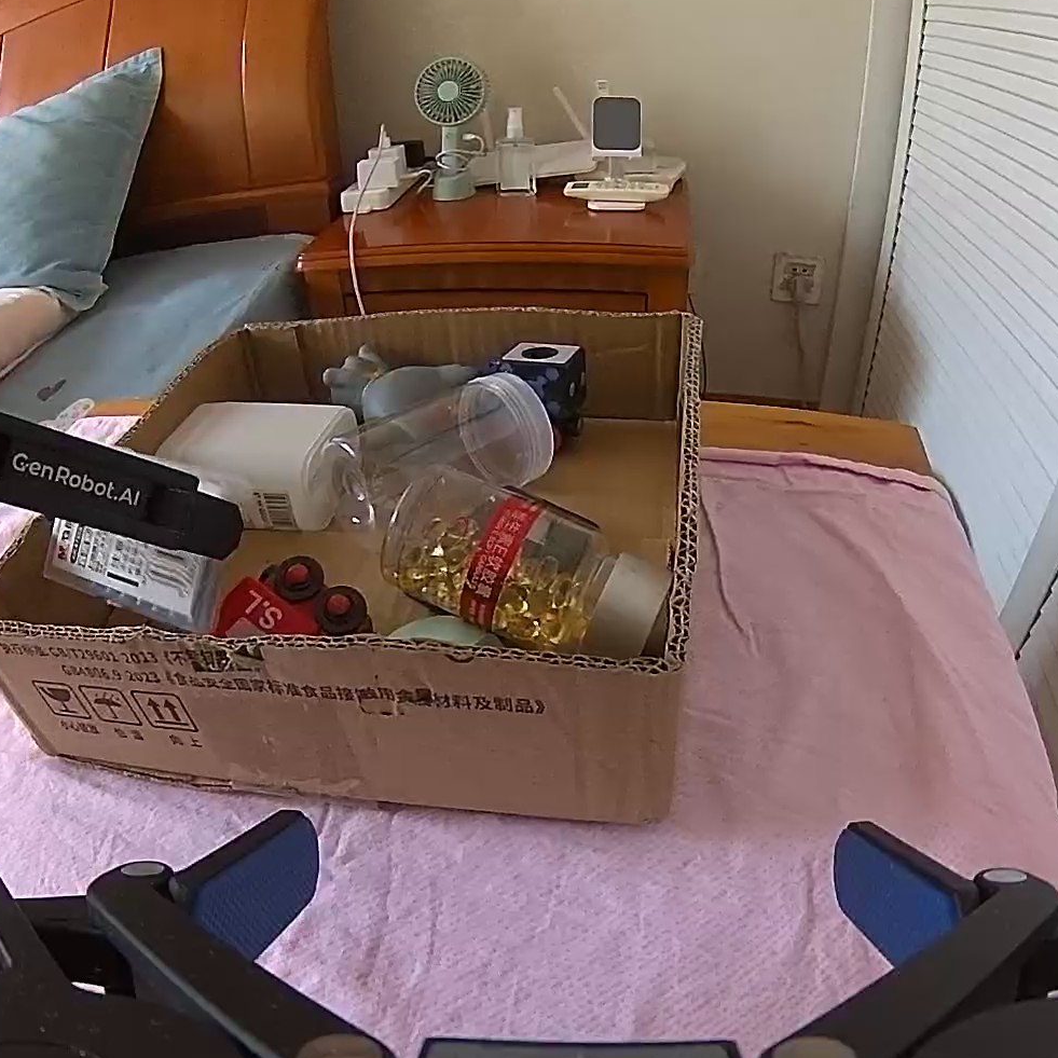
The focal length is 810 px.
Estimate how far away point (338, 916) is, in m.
0.239
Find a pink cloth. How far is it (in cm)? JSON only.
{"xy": [854, 683], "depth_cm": 30.2}
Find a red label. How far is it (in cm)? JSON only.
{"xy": [512, 518], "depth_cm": 25.7}
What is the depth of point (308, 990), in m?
0.219
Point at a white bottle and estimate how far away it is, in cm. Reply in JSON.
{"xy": [512, 152], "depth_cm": 96.9}
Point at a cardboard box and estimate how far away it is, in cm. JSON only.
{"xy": [351, 717], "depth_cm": 22.8}
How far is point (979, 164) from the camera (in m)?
0.738
